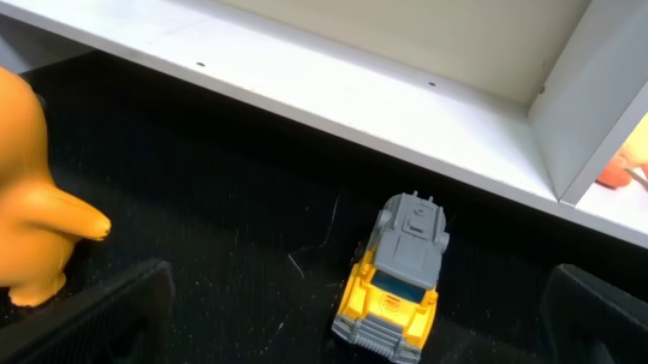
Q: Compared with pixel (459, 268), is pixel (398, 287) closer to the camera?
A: Yes.
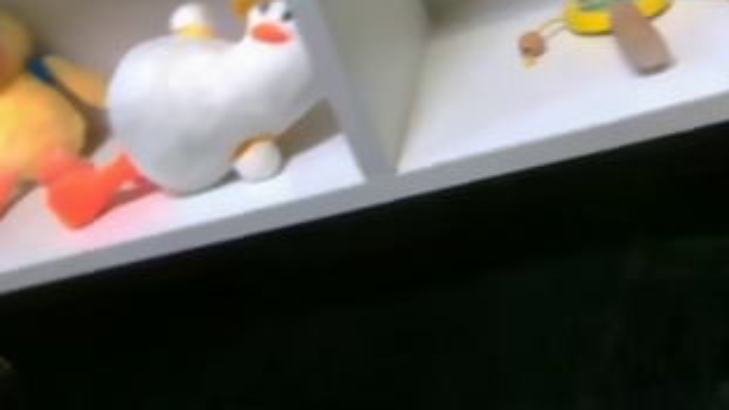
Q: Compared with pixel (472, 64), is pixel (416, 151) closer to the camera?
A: Yes.
